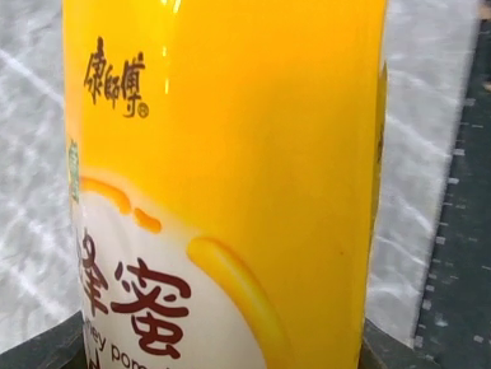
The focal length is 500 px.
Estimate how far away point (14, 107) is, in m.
0.342
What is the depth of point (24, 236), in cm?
31.5
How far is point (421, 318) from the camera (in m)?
0.292
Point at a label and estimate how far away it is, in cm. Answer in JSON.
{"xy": [177, 364], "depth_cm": 7.1}
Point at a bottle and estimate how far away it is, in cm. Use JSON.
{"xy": [228, 76], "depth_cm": 5.7}
